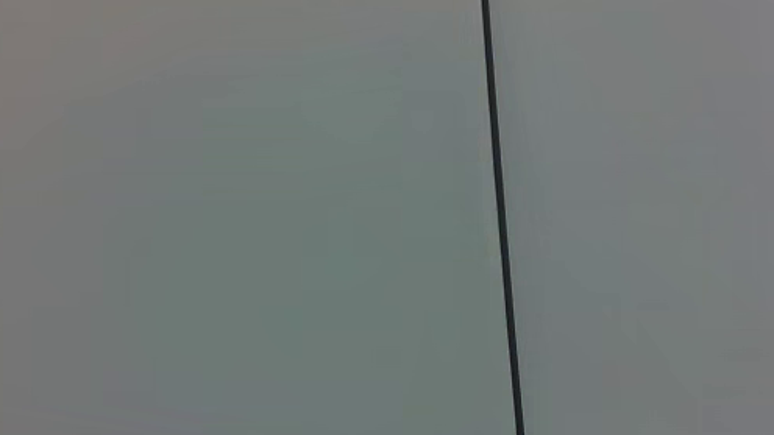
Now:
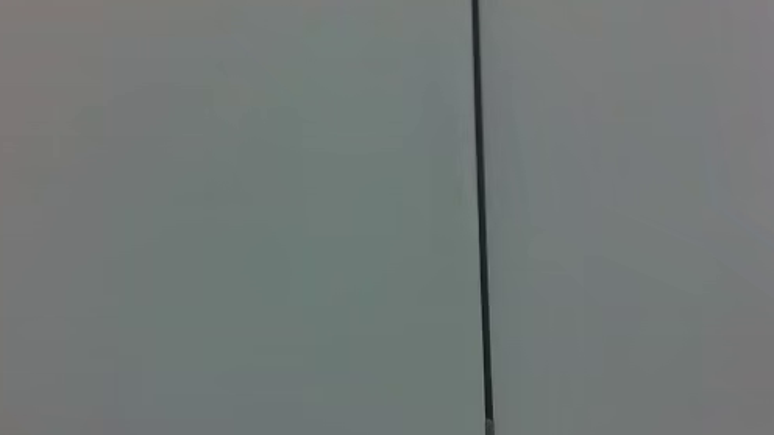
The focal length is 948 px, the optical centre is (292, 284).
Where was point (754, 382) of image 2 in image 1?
out of view
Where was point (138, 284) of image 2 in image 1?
[177, 337]
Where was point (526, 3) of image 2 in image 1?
[540, 47]
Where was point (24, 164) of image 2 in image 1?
[63, 227]
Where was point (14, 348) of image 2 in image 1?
[62, 405]
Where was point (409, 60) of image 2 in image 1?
[429, 107]
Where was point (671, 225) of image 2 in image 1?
[697, 255]
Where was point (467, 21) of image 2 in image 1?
[483, 67]
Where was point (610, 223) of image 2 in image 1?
[637, 256]
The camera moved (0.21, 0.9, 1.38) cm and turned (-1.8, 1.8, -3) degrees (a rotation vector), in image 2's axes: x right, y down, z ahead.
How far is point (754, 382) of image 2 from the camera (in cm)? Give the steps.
In image 1: out of view, so can't triangulate
Depth ≈ 44.5 cm
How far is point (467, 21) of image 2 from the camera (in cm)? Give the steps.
In image 1: (483, 67)
Lens distortion: small
Without the rotation = (483, 67) rotated by (1.8, -1.8, 3) degrees = (465, 46)
Parallax in y = 46 - 21 = 25 px
Pixels from centre = 46 - 284 = -238 px
Depth = (focal length * move down - pixels from centre * move ahead) / parallax = (948 * 0.9 - (-238) * 1.38) / 25 = (853.2 - (-328.44)) / 25 = 1181.64 / 25 = 47.3 cm
